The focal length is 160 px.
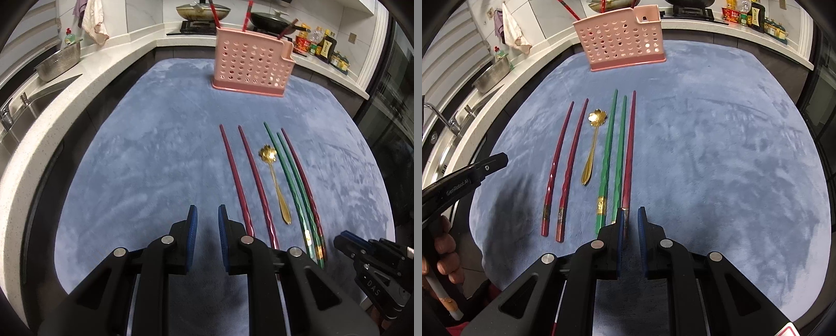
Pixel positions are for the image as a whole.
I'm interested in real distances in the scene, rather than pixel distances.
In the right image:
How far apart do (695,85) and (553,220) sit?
30.1 cm

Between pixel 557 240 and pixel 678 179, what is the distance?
5.74 inches

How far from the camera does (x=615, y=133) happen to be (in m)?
0.21

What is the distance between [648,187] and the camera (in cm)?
16.6

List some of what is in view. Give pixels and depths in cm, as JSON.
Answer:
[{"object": "gold flower-bowl spoon", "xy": [587, 169], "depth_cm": 19.1}, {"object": "pink perforated utensil holder", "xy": [621, 38], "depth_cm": 24.9}]

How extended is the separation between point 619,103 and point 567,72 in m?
0.29

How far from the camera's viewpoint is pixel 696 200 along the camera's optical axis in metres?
0.15

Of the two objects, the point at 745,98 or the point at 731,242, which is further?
the point at 745,98

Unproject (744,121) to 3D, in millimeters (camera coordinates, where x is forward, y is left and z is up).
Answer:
(179, -165, 75)

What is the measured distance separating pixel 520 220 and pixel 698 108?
30.2cm

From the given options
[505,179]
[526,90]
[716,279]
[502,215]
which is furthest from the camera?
[526,90]

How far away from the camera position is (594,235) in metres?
0.15

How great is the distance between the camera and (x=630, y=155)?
7.42 inches

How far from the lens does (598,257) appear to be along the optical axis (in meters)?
0.07

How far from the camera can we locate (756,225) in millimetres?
119

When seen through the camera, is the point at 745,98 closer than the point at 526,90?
Yes

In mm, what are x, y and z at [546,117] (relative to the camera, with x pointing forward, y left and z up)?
(277, 167, 113)

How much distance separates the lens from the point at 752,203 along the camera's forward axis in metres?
0.13
